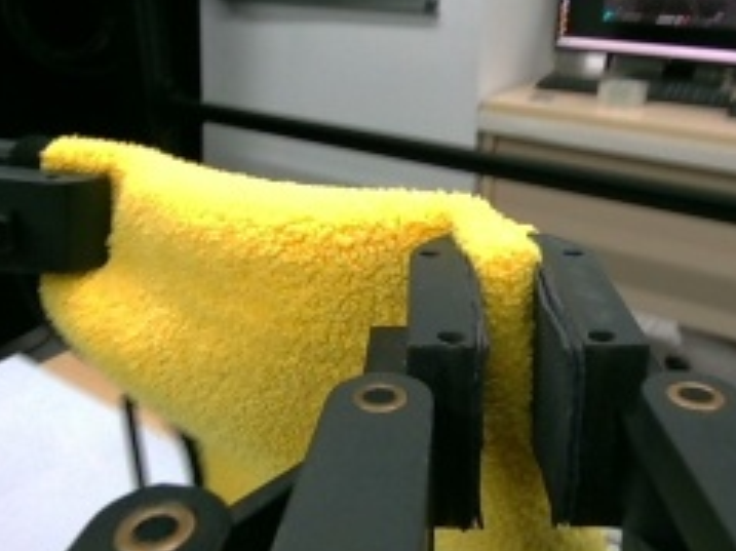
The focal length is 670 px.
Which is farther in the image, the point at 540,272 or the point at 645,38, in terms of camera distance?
the point at 645,38

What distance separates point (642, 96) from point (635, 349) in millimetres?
1472

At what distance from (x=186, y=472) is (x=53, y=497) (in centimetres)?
9.9

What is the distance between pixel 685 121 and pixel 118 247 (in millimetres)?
1329

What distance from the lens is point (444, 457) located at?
76mm

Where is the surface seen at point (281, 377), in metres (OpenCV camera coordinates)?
(-0.017, 0.021, 0.142)

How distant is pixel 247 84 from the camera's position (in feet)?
5.740

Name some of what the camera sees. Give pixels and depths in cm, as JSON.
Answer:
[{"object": "yellow towel", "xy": [247, 309], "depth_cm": 14.4}]

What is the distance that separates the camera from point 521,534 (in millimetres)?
97

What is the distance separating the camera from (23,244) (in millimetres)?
164

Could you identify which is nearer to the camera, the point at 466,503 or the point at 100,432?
the point at 466,503

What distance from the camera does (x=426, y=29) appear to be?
1.418 meters

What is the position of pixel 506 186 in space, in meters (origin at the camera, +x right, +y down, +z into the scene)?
(0.317, -0.204, 1.493)

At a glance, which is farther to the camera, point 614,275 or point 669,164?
point 614,275

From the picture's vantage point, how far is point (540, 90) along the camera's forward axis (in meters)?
1.531

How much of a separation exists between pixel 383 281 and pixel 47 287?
0.330 feet

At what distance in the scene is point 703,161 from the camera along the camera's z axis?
3.855 ft

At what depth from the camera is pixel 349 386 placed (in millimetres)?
72
